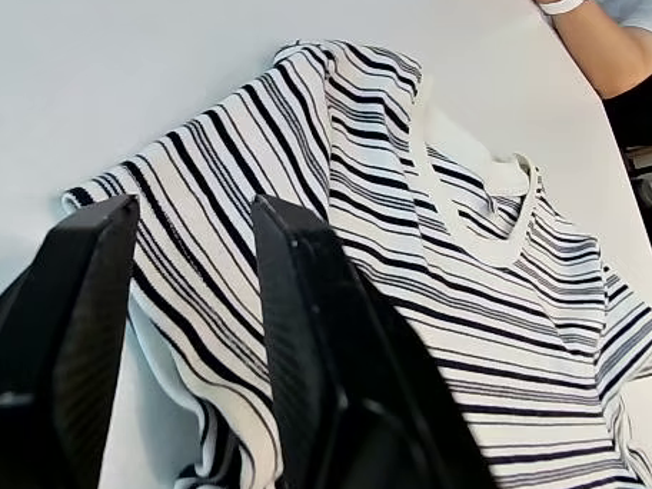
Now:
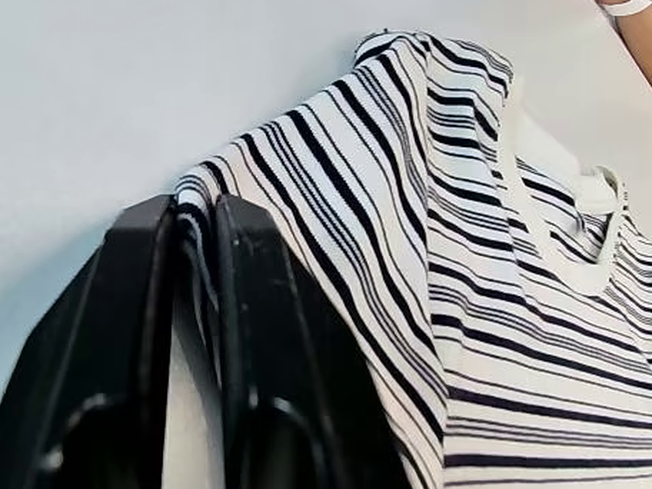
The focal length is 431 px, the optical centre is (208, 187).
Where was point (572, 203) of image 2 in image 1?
[481, 187]
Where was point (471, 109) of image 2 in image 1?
[381, 106]
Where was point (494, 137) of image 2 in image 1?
[405, 130]
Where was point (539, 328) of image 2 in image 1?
[443, 293]
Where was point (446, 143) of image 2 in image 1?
[360, 136]
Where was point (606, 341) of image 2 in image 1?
[514, 306]
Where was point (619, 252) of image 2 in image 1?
[533, 229]
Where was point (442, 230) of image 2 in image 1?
[352, 210]
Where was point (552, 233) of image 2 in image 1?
[462, 213]
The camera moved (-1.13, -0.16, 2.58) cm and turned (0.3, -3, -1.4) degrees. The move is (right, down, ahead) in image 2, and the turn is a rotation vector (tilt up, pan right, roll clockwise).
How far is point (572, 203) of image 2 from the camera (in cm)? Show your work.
Same point in image 1: (481, 187)
Lens distortion: small
Corrected for the turn = (481, 187) rotated by (-0.3, 3, 1.4) degrees = (514, 196)
Shift in x = 514 - 572 = -58 px
Pixels from centre = 514 - 208 = 306 px
Depth = (focal length * move right - pixels from centre * move ahead) / shift = (431 * (-1.13) - 306 * 2.58) / (-58) = (-487.03 - 789.48) / (-58) = -1276.51 / (-58) = 22.0 cm
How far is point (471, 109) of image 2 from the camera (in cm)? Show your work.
Same point in image 1: (381, 106)
Lens distortion: small
Corrected for the turn = (381, 106) rotated by (-0.3, 3, 1.4) degrees = (410, 111)
Shift in x = 410 - 471 = -61 px
Pixels from centre = 410 - 208 = 202 px
Depth = (focal length * move right - pixels from centre * move ahead) / shift = (431 * (-1.13) - 202 * 2.58) / (-61) = (-487.03 - 521.16) / (-61) = -1008.19 / (-61) = 16.5 cm
